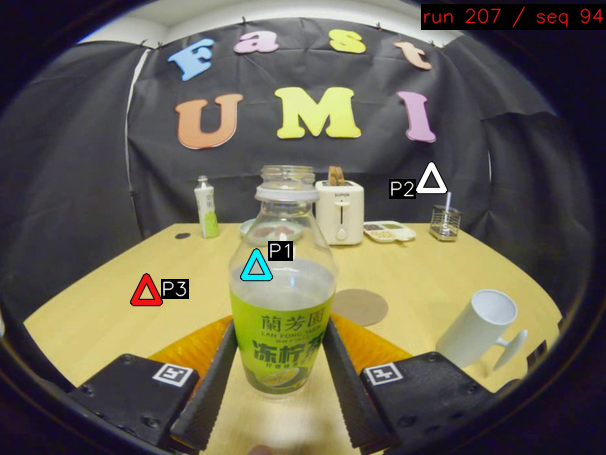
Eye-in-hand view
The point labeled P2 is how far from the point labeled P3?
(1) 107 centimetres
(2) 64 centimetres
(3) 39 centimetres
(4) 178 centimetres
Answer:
1
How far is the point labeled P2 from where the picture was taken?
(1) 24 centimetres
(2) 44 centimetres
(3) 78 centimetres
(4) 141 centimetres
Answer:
3
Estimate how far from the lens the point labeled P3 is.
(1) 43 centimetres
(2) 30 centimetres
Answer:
2
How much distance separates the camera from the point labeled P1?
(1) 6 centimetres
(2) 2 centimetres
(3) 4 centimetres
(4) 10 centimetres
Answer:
4
